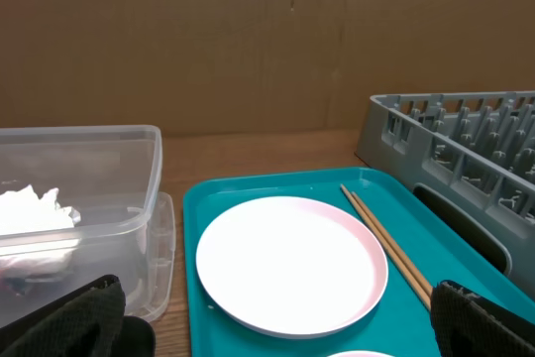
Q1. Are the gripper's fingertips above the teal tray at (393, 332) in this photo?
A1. yes

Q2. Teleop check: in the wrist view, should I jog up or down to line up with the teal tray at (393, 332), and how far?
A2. 6.5 in down

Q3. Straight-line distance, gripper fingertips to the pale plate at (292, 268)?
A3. about 9.3 in

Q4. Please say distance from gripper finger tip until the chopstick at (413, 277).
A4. about 10.8 in

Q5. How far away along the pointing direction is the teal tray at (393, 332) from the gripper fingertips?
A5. about 4.6 in

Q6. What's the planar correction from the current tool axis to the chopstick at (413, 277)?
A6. 5.3 in right and 6.2 in down

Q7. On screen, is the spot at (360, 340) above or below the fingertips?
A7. below

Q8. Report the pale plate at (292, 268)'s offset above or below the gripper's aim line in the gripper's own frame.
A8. 5.9 in down

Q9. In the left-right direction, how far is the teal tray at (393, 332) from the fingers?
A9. 3.9 in right

